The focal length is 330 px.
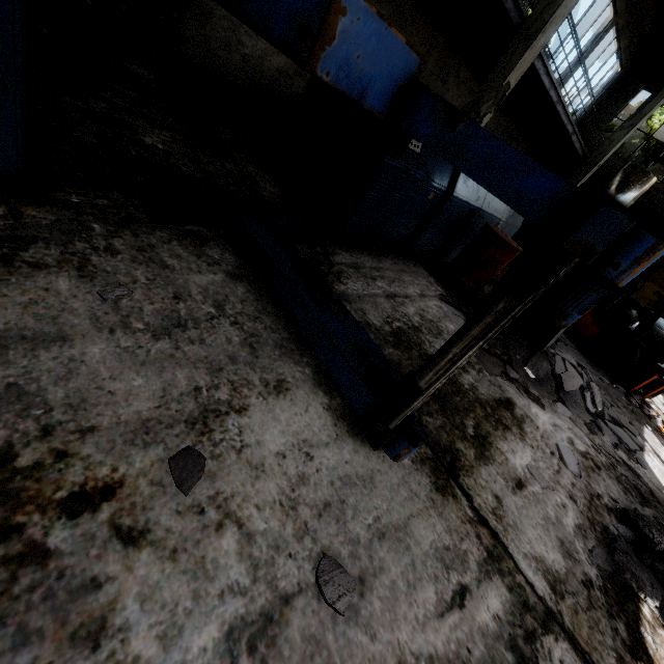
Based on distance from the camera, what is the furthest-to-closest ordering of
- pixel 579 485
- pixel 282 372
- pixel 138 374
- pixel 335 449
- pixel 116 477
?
pixel 579 485, pixel 282 372, pixel 335 449, pixel 138 374, pixel 116 477

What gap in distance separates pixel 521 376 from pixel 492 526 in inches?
100

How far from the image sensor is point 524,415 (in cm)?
349

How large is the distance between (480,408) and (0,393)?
328 centimetres

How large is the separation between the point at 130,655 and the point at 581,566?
2793 mm

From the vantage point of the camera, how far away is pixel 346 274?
3578 mm

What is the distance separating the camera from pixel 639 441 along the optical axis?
4.86m

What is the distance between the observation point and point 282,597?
4.27 feet

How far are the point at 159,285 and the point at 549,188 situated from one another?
209cm

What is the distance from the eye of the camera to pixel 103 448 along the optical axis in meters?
1.33

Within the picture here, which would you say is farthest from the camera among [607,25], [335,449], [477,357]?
[607,25]

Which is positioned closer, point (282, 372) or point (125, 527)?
point (125, 527)

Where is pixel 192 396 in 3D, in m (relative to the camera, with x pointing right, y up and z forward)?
(-0.71, -0.33, 1.68)

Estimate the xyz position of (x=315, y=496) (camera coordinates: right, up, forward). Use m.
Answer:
(-0.08, -0.82, 1.66)

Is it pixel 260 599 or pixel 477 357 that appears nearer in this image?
pixel 260 599

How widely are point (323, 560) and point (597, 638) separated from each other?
1.88 meters

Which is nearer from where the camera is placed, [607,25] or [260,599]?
[260,599]

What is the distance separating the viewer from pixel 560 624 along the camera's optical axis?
75.0 inches

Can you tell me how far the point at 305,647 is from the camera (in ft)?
4.04

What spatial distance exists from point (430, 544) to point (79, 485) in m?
1.69

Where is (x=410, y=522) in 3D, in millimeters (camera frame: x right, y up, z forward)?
(436, -1059, 1847)

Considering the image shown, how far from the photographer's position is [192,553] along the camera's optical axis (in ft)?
4.10

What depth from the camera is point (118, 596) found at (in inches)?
42.3
